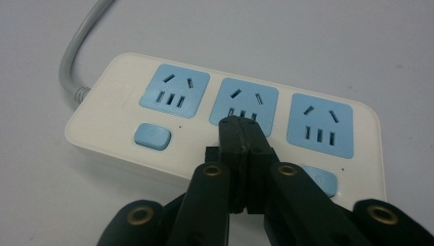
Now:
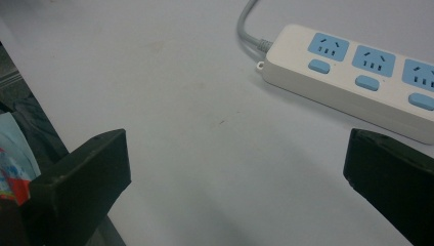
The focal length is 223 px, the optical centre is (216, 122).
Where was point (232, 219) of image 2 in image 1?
out of view
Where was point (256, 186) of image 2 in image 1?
out of view
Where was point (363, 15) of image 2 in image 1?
[252, 14]
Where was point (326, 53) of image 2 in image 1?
[168, 105]
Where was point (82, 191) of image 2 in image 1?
on the gripper
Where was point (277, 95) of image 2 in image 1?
[110, 184]
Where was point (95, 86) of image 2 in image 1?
out of view
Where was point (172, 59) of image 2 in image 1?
out of view
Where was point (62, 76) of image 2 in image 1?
out of view
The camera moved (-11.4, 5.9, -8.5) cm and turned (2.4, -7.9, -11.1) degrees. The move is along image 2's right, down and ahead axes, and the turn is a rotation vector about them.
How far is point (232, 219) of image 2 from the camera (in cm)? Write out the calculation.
Match in image 1: out of view, so can't triangulate
Depth by eye ≈ 16.3 cm
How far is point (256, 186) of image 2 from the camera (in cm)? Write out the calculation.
Match in image 1: out of view, so can't triangulate
Depth by eye ≈ 17.6 cm
